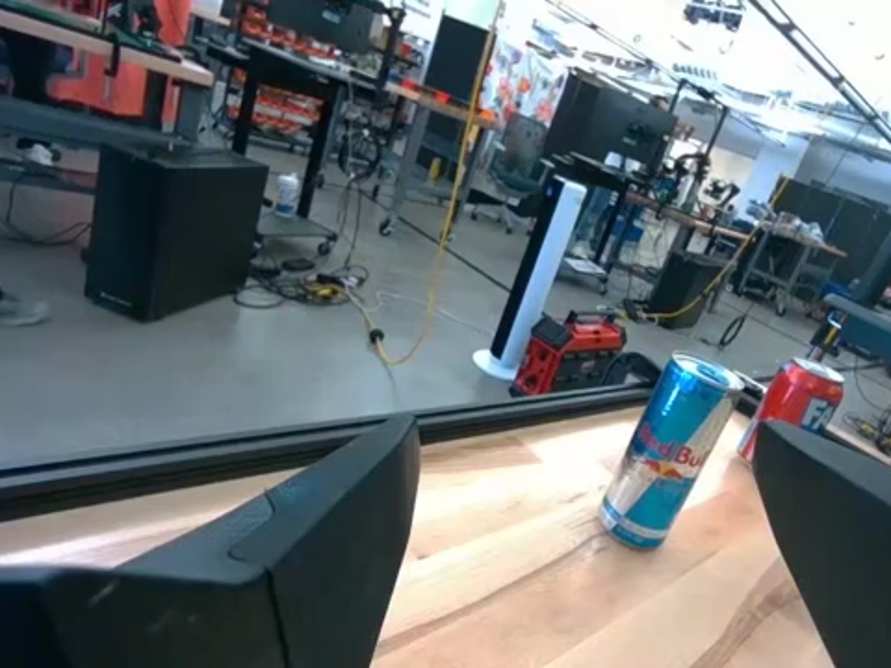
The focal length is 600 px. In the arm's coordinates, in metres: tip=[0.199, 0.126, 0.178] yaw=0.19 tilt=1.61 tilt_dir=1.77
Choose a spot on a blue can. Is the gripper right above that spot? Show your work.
Blue can: at (667, 451)
Going straight down, the gripper lands: below the image
Offset right in the image ≈ 0.119 m
Offset up in the image ≈ 0.253 m
Image right, in the arm's axes = (cos(yaw), sin(yaw)) = (cos(0.19), sin(0.19)) = (0.982, 0.189)
Image up, in the arm's axes = (-sin(yaw), cos(yaw)) = (-0.189, 0.982)
Move = offset right × image right + offset up × image up = 0.119 × (0.982, 0.189) + 0.253 × (-0.189, 0.982) = (0.069, 0.271) m
Target = tip + move = (0.199, 0.126) + (0.069, 0.271) = (0.268, 0.397) m
Distance to move = √(0.069² + 0.271²) = 0.280 m
Lined up (within 0.02 m)? 0.280 ≥ 0.02, so no
